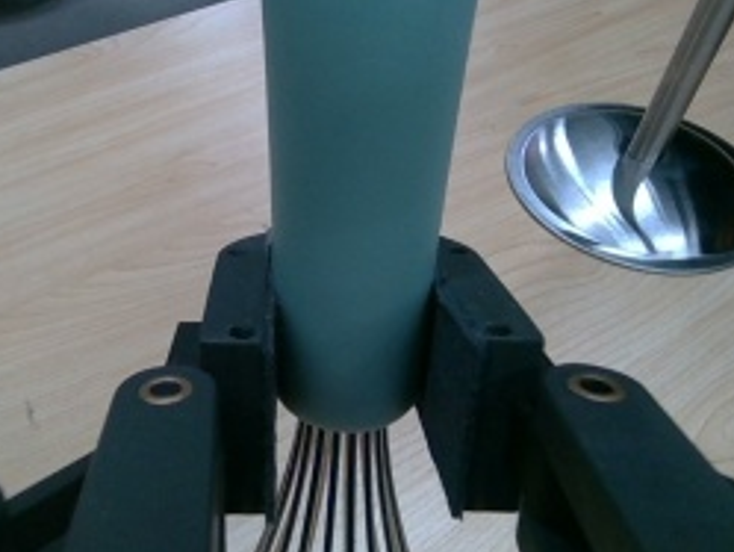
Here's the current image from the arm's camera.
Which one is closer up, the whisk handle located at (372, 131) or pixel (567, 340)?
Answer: whisk handle located at (372, 131)
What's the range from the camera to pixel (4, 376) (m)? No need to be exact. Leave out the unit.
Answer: 0.29
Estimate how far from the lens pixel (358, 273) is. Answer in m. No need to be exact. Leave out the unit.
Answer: 0.08
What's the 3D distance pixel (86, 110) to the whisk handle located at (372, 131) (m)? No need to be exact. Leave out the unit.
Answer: 0.41
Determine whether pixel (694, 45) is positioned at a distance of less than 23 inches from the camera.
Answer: yes
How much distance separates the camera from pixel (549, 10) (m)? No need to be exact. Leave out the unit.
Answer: 0.53
